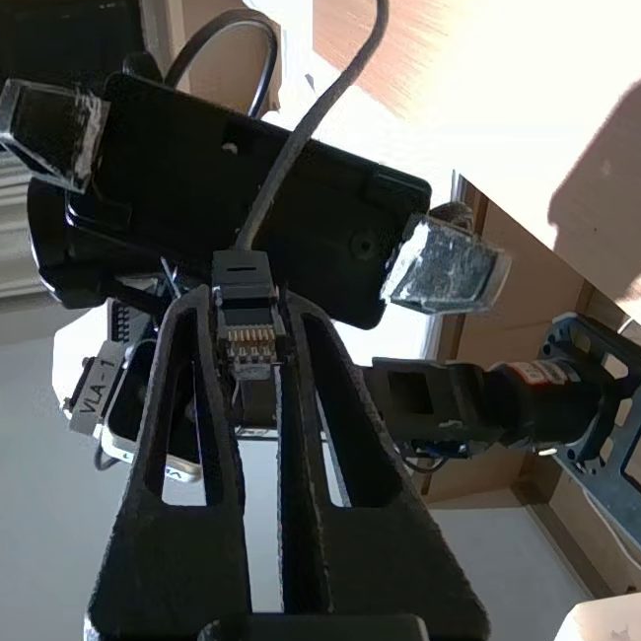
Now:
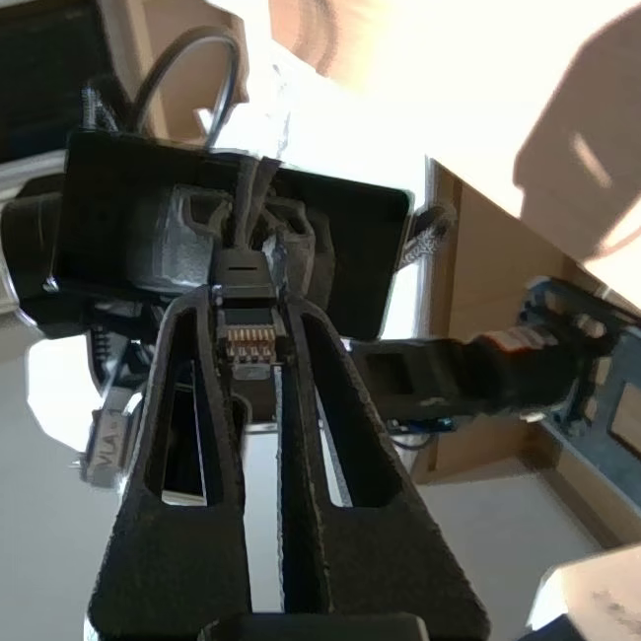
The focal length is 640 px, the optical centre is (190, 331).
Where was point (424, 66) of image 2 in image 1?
[473, 91]
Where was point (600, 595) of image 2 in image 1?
[619, 634]
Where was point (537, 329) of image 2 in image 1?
[560, 365]
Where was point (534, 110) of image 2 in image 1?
[585, 146]
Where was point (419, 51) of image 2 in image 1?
[469, 75]
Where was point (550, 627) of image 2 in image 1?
out of view
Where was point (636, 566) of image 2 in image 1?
out of view
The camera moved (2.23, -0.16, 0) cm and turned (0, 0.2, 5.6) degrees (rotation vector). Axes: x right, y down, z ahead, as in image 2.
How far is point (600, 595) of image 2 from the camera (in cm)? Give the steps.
Same point in image 1: (619, 634)
Lens distortion: too large to triangulate
Estimated depth ≈ 32.9 cm
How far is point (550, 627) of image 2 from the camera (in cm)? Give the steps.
Same point in image 1: out of view, so can't triangulate
Estimated depth ≈ 32.6 cm
